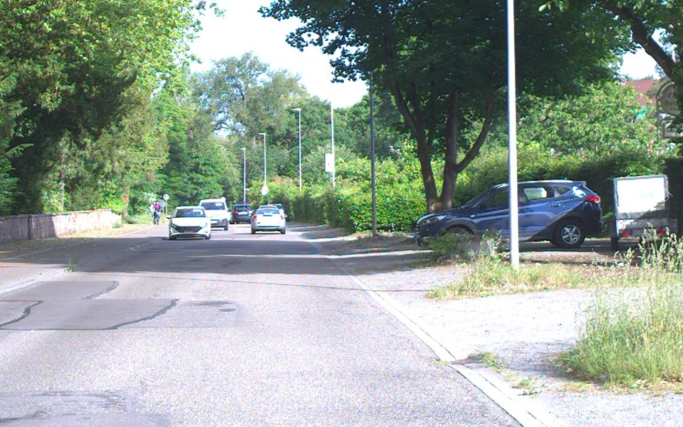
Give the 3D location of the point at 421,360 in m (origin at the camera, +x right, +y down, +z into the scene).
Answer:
(0.75, 1.37, 17.78)

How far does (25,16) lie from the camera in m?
66.3

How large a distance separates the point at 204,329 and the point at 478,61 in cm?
3358

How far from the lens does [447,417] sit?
13016mm

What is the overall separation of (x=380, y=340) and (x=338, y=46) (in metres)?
38.0

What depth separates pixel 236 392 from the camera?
580 inches

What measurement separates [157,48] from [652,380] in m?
65.9

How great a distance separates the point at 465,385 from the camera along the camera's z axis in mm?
15278

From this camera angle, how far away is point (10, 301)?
27.8 m

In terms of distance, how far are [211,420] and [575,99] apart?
54053 millimetres

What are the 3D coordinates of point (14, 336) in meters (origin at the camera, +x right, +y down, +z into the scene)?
(-3.59, 1.33, 20.57)

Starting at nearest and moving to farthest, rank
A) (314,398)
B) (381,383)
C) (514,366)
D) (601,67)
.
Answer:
1. (314,398)
2. (381,383)
3. (514,366)
4. (601,67)

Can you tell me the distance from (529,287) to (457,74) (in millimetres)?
26548

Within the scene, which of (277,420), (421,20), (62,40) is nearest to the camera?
(277,420)

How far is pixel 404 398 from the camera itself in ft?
46.9

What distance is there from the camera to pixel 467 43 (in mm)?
53672

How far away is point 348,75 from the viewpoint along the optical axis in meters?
58.5

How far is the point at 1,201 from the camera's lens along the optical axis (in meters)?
65.4

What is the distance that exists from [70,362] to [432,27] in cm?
4542

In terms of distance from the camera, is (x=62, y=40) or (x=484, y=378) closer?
(x=484, y=378)

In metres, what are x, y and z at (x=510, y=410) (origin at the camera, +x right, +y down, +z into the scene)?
(1.20, 1.39, 13.40)

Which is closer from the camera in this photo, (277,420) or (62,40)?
(277,420)

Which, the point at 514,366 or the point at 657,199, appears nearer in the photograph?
the point at 514,366
